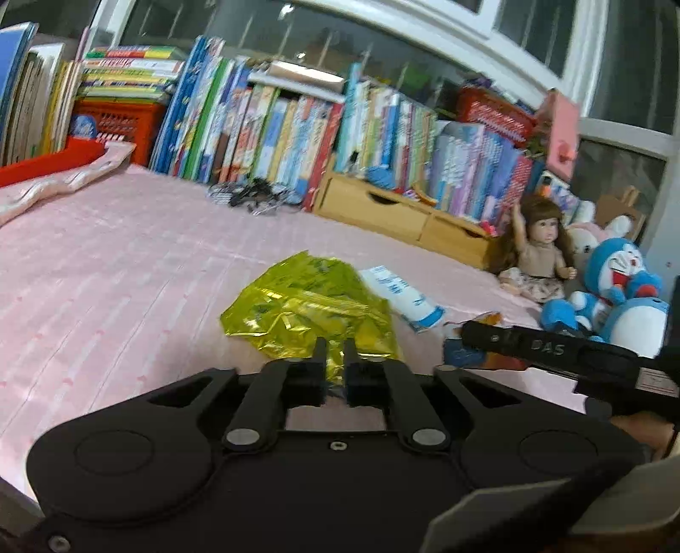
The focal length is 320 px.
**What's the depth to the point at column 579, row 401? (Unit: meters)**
0.300 meters

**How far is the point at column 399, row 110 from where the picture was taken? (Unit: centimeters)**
65.2 centimeters

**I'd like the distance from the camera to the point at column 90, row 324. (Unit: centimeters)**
17.5 centimeters

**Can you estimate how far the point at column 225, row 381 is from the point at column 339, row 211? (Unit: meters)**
0.600 meters

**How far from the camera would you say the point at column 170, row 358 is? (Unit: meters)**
0.187 meters

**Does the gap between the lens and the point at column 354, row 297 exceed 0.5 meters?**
nope

